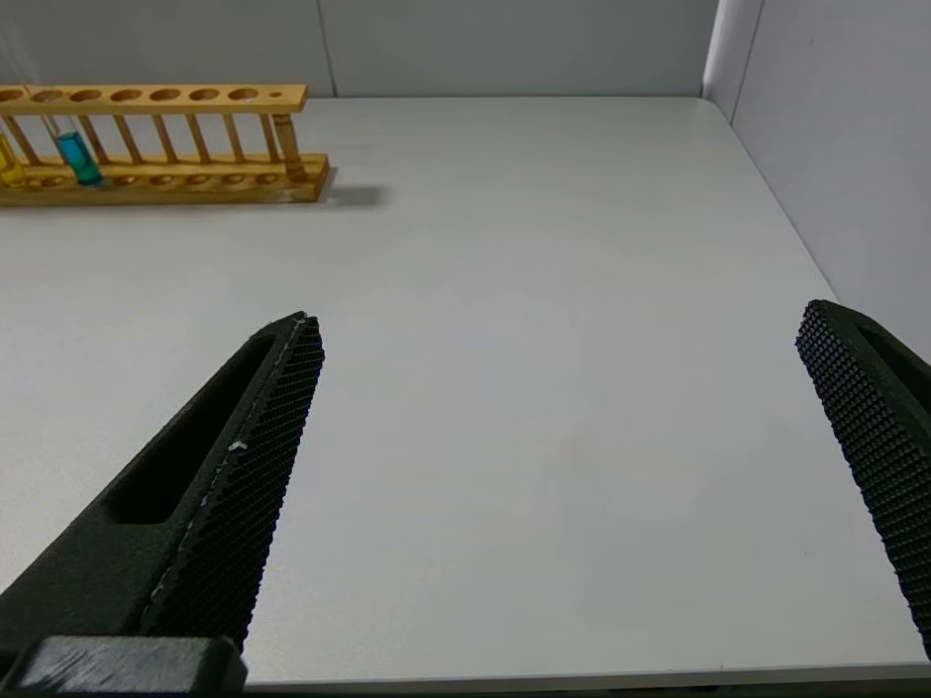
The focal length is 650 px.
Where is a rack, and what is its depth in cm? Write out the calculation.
Position in the image: (182, 175)
Edges: (100, 86), (101, 204)
Apparent size = √((101 − 100)² + (204 − 86)²) = 118 px
Actual size ≈ 9.4 cm
Distance from the camera = focal length × actual size ÷ apparent size = 650 × 9.4 ÷ 118 = 51.8 cm
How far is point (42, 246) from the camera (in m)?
0.476
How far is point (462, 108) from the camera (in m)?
0.759
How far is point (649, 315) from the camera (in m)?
0.466
